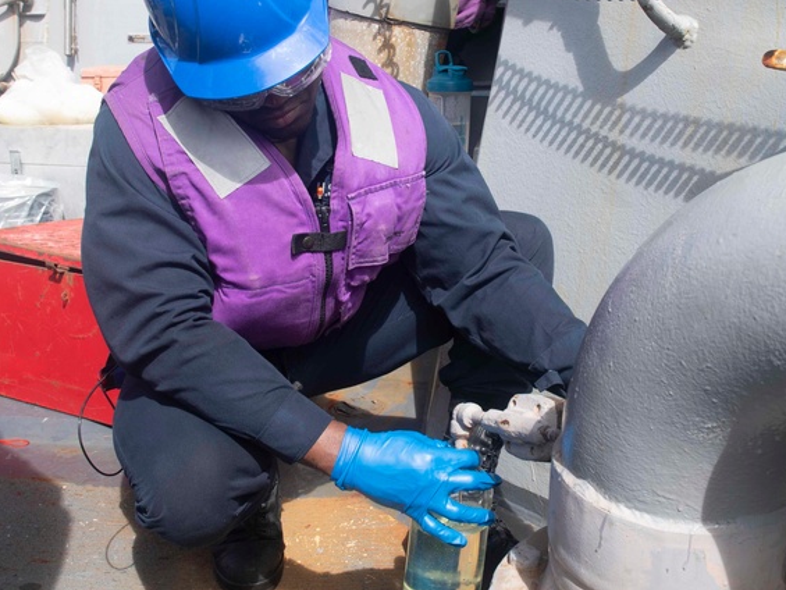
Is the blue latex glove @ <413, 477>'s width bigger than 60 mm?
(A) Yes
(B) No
A
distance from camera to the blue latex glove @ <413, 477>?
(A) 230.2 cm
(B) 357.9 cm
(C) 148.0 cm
C
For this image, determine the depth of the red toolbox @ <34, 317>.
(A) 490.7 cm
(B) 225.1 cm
B
